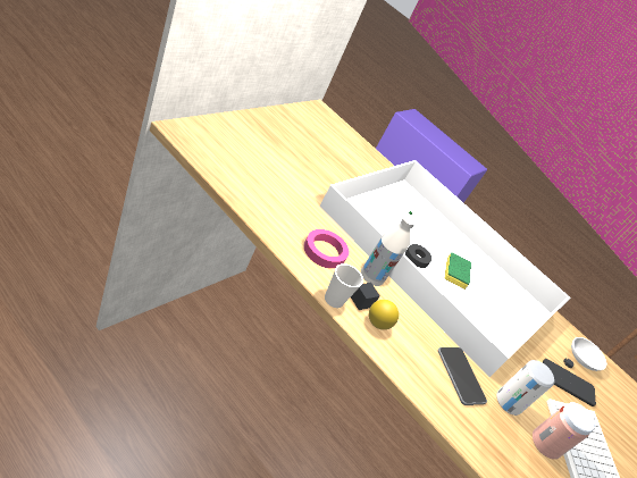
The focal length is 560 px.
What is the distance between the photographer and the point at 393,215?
1.591 m

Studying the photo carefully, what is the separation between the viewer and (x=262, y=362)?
2.179 metres

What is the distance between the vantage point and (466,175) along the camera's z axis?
9.236 ft

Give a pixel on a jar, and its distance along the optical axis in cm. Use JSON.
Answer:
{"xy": [563, 430], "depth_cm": 111.0}

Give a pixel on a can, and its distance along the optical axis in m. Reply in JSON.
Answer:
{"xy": [525, 387], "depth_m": 1.160}

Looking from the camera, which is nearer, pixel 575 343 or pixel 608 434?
pixel 608 434

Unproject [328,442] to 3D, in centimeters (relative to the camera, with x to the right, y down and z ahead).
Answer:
(3.8, 73.6, 203.8)

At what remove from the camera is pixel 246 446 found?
6.264 ft

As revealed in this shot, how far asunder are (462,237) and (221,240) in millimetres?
942

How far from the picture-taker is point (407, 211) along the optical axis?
5.355 feet

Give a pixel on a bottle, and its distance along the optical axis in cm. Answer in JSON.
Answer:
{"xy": [387, 252], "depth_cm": 127.8}

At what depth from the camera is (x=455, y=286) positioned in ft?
4.800

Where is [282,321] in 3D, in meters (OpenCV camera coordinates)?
(-0.151, 0.346, 2.363)

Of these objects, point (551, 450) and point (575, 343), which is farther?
point (575, 343)

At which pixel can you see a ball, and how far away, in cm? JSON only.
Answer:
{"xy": [383, 315], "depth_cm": 120.2}

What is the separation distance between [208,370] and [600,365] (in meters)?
1.302

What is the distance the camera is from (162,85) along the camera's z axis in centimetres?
141.0

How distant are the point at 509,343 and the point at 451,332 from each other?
0.596 feet

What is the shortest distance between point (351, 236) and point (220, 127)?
485 mm

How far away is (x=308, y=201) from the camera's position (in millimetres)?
1486

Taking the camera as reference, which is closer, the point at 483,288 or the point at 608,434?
the point at 608,434
